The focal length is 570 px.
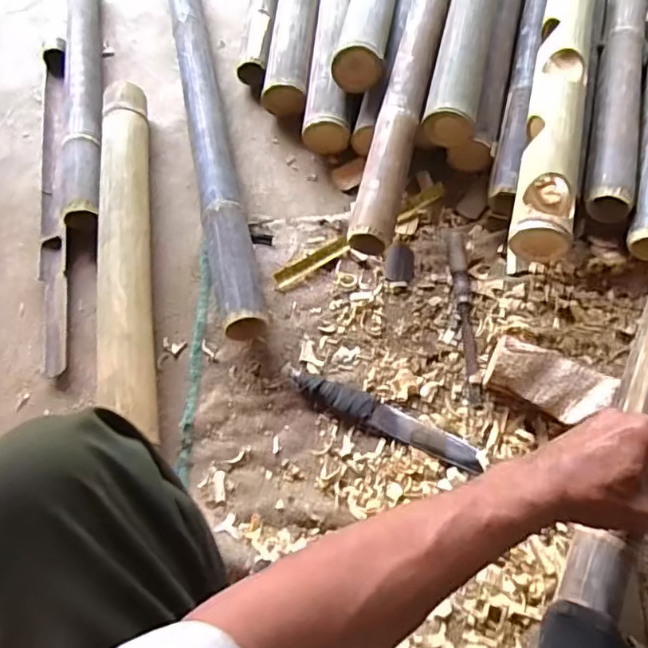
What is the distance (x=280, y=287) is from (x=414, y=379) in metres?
0.226

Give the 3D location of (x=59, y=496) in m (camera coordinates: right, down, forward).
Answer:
(-0.146, 0.094, 0.321)

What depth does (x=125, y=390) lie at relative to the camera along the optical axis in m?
0.679

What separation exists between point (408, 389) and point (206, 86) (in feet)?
1.913

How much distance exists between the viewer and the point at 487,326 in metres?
0.741

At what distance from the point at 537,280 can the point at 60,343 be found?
0.657m

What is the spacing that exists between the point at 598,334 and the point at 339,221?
385mm

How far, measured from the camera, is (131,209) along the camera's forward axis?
0.798m

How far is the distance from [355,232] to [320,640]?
49.1 cm

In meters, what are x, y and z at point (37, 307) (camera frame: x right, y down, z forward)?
(-0.412, -0.026, 0.819)

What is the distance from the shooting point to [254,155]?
2.979 feet

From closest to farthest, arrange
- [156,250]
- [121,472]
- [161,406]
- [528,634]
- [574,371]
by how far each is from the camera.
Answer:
[121,472] < [528,634] < [574,371] < [161,406] < [156,250]

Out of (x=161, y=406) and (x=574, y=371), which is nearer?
(x=574, y=371)

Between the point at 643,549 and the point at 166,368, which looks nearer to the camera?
the point at 643,549

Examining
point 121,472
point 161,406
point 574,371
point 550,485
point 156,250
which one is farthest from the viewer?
point 156,250

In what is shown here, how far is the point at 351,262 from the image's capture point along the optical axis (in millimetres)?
808

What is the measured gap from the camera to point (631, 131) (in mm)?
764

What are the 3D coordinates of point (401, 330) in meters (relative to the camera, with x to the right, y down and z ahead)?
(0.104, 0.007, 0.759)

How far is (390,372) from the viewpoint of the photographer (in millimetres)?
732

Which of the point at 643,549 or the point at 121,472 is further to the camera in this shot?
the point at 643,549

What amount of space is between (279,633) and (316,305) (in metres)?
0.518

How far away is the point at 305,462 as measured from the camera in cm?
69.5

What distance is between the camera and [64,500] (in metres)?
0.323
